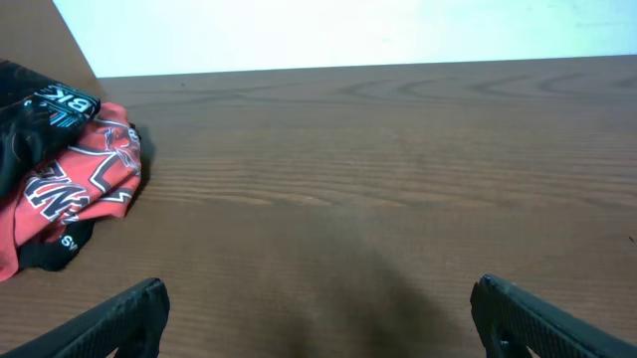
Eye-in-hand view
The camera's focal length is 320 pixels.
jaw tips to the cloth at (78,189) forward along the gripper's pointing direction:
21.2 cm
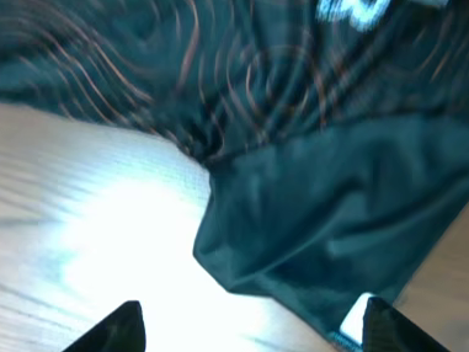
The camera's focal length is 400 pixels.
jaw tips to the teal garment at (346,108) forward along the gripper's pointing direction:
21.0 cm
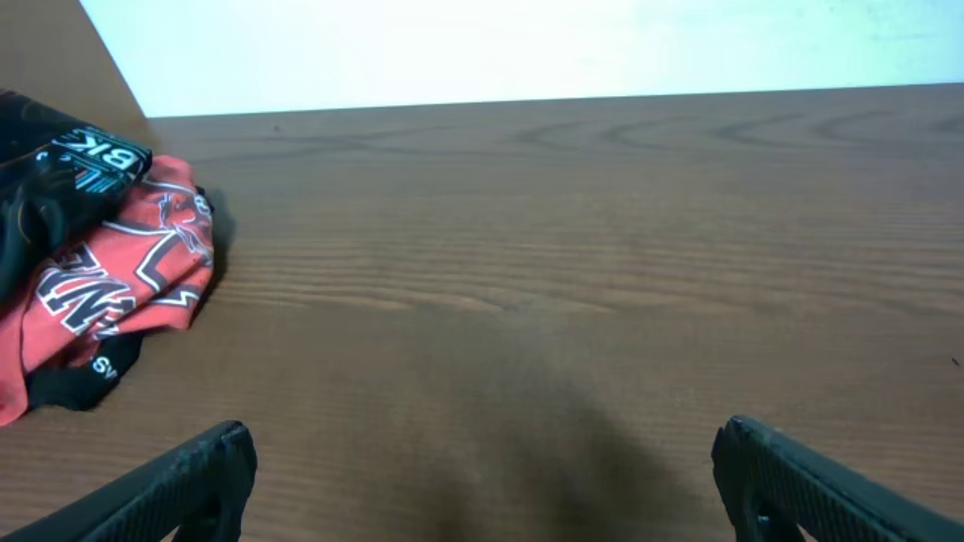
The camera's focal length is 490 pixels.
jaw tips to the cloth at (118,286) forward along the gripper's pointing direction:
21.1 cm
